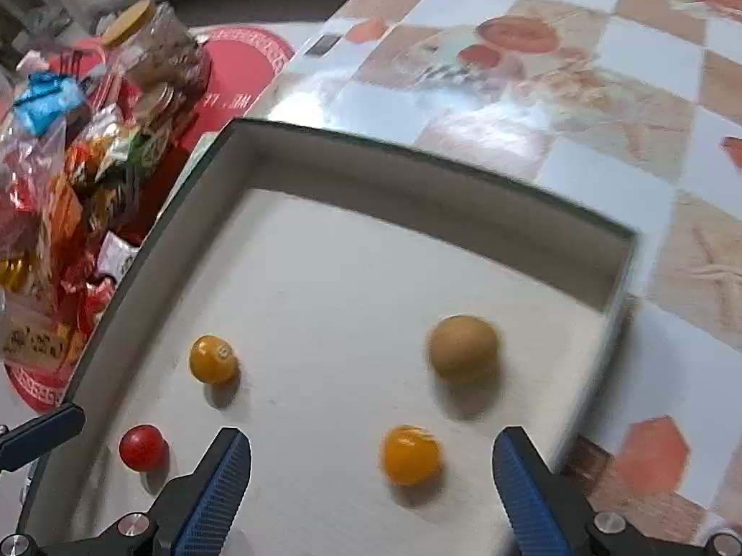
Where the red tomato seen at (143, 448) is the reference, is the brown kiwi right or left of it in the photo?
Right
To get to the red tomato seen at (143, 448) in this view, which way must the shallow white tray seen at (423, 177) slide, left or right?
Left
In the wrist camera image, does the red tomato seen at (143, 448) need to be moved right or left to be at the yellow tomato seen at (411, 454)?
Right
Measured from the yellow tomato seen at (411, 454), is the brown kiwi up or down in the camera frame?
Up
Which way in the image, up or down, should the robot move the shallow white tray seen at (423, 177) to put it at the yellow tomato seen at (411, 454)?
Down
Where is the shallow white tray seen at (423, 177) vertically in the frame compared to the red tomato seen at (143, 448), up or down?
Up
